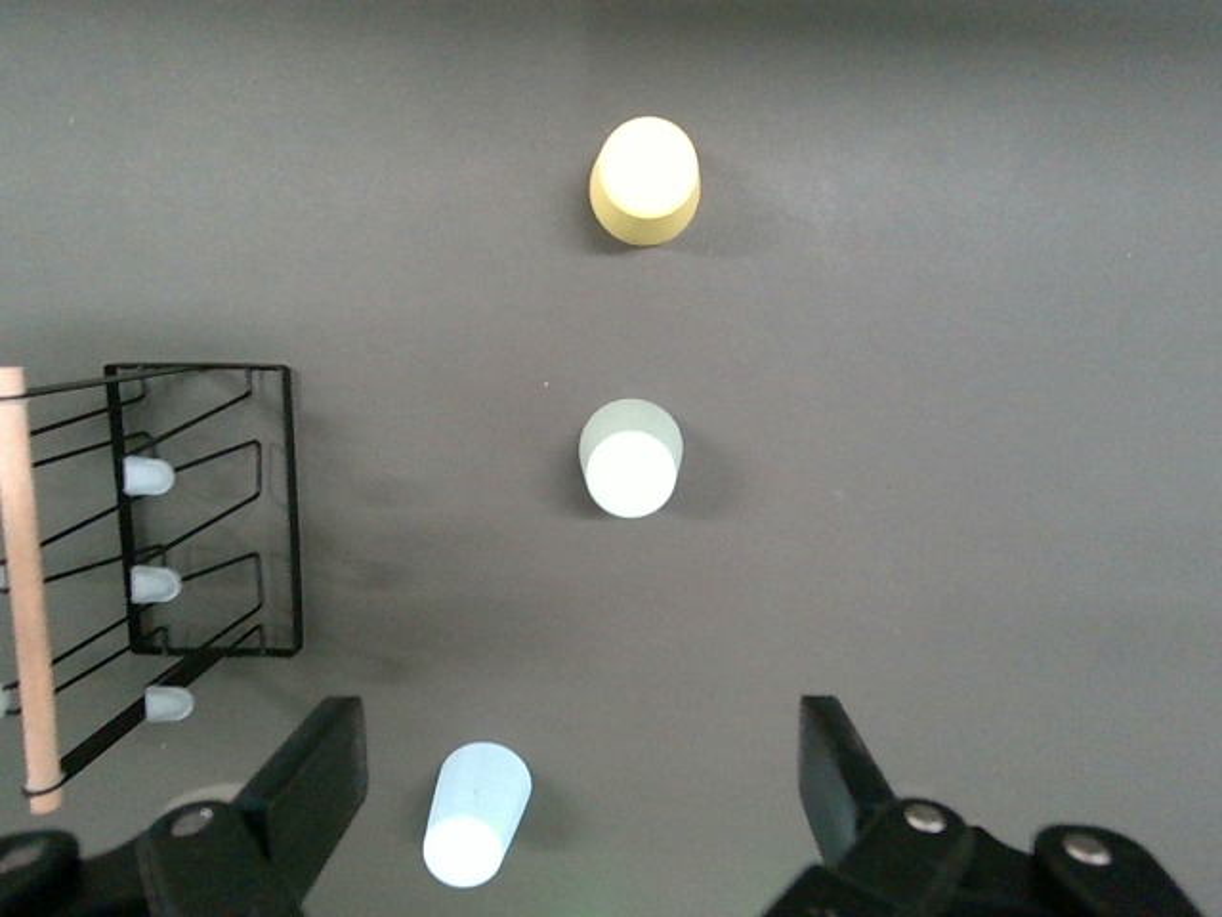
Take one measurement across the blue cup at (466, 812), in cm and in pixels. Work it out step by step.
Real size ≈ 6.5 cm
Edge pixels: (433, 801), (516, 829)
Size in pixels = √((516 − 433)² + (829 − 801)²) = 88 px
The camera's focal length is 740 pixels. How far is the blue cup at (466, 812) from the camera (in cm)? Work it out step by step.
Depth = focal length × real size ÷ size in pixels = 740 × 6.5 ÷ 88 = 54.7 cm
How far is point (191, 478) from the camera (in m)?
0.553
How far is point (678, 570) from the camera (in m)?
0.564
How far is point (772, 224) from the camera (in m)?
0.511
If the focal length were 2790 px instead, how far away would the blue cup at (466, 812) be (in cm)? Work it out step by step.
Depth = focal length × real size ÷ size in pixels = 2790 × 6.5 ÷ 88 = 206.1 cm
